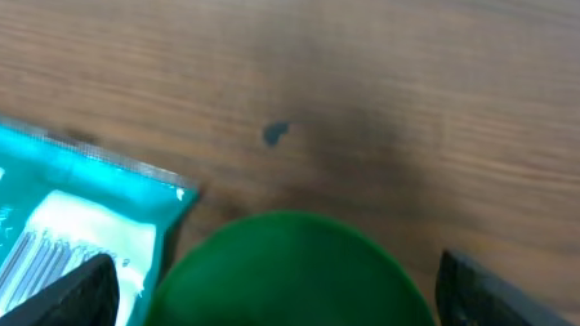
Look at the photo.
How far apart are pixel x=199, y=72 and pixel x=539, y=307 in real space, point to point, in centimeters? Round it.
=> approx. 18 cm
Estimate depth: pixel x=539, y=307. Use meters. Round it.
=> approx. 0.07 m
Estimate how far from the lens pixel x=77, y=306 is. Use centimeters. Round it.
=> approx. 8 cm
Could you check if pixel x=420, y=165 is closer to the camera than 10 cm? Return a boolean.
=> false
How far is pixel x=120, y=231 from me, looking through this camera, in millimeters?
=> approx. 162 mm
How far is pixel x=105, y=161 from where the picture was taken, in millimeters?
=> approx. 177 mm
